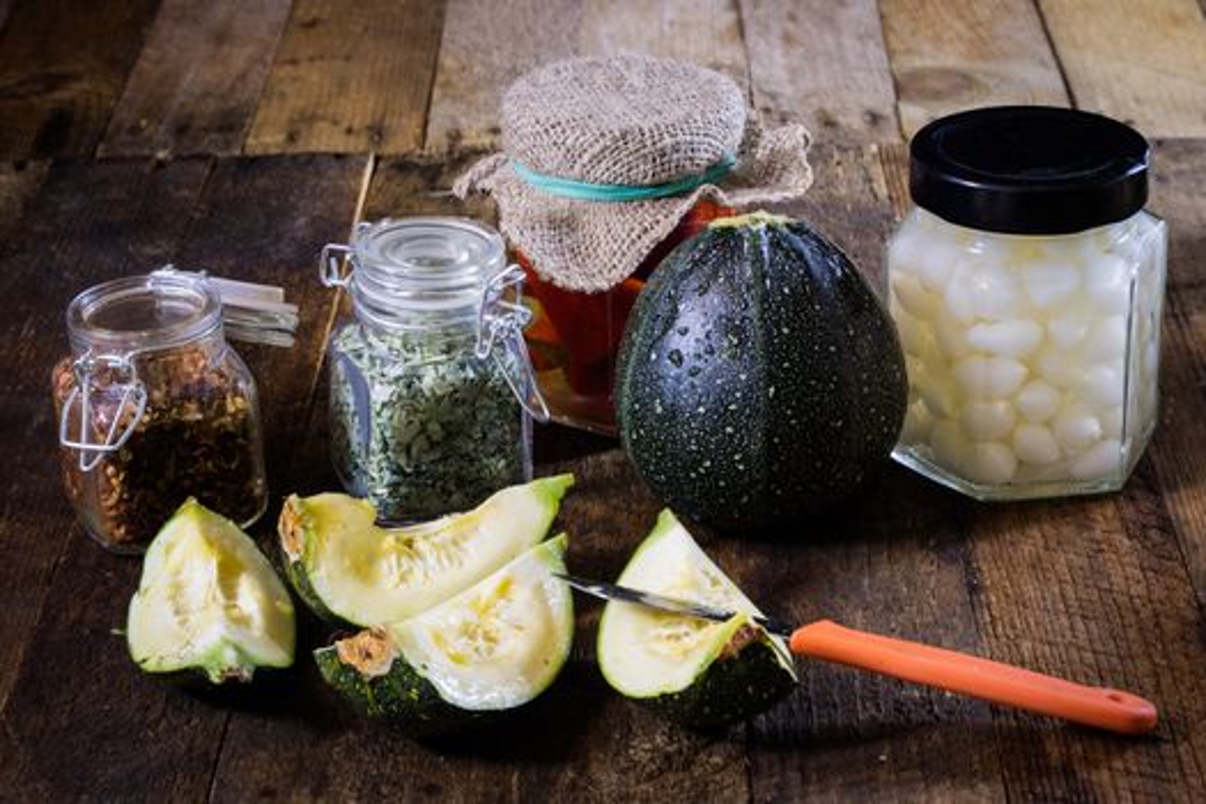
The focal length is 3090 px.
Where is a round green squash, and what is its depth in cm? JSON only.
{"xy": [759, 375], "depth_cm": 98.4}
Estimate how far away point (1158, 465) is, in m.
1.065
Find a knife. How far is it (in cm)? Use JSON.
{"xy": [920, 665], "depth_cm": 92.2}
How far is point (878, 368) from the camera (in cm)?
99.8
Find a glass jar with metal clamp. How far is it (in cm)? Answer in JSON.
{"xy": [428, 368], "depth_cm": 100.5}
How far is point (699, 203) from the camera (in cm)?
105.4
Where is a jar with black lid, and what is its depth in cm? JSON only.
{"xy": [1030, 304], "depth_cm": 100.2}
